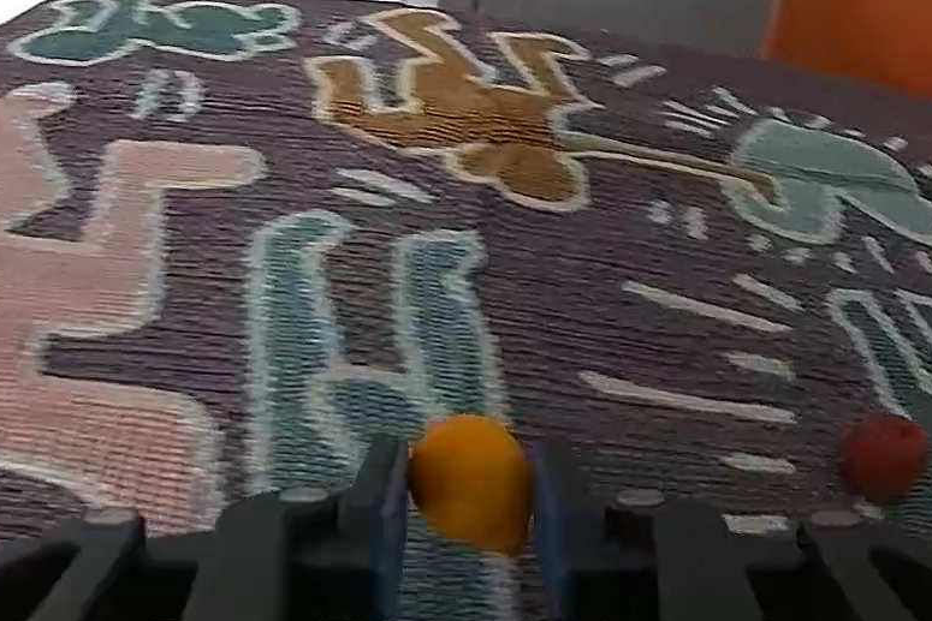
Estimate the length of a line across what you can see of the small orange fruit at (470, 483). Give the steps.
True size ≈ 2.0 cm
Edges: (460, 541), (483, 417)
Apparent size = √((483 − 460)² + (541 − 417)²) = 126 px
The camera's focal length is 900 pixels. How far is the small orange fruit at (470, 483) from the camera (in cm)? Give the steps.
Depth = focal length × true size / apparent size = 900 × 2.0 / 126 = 14.3 cm
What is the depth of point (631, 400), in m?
0.24
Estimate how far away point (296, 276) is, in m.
0.26
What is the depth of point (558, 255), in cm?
28.9
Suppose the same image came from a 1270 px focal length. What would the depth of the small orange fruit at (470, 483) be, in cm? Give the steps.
Depth = focal length × true size / apparent size = 1270 × 2.0 / 126 = 20.2 cm
